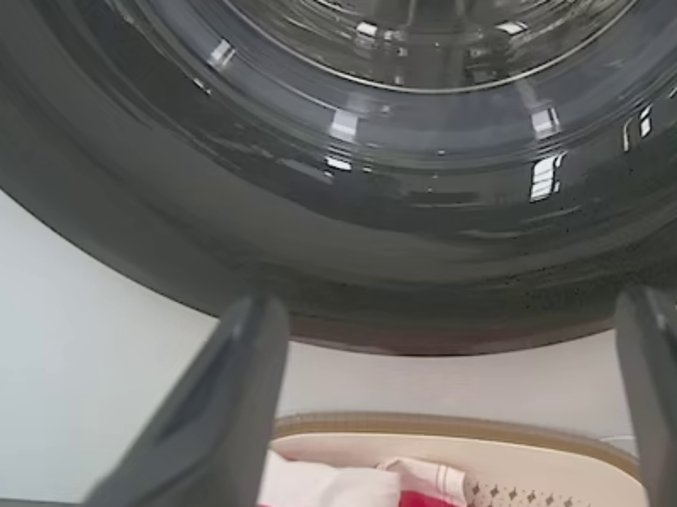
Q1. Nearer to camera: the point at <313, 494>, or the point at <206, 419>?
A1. the point at <206, 419>

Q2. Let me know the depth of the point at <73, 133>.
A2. 0.393 meters

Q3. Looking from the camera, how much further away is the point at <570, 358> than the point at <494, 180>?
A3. 0.068 meters

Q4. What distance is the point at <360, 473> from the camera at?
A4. 0.491 meters

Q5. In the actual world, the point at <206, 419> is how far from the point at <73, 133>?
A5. 0.330 meters

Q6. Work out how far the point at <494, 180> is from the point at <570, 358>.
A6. 0.137 meters

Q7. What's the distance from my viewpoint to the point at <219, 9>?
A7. 0.421 meters

